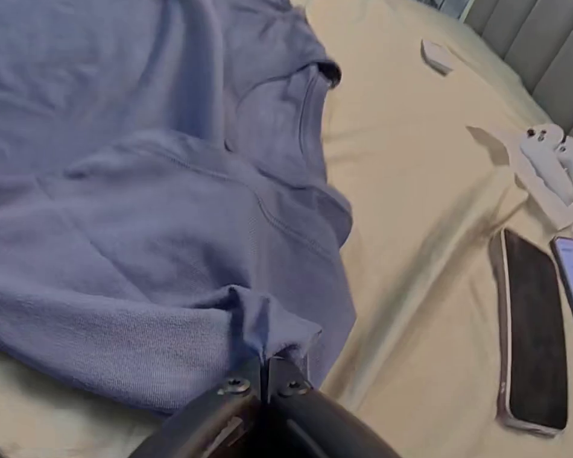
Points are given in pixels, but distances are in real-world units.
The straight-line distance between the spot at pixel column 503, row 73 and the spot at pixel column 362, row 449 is 31 inches.
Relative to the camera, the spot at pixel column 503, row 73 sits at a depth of 24 inches.
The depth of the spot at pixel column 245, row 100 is 10 inches.
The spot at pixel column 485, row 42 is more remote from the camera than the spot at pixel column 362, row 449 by 27 inches.
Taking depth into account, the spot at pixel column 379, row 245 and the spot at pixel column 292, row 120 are 5 inches apart.
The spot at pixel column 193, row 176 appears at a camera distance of 7 inches.
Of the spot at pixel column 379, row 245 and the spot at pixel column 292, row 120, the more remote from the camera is the spot at pixel column 292, row 120.
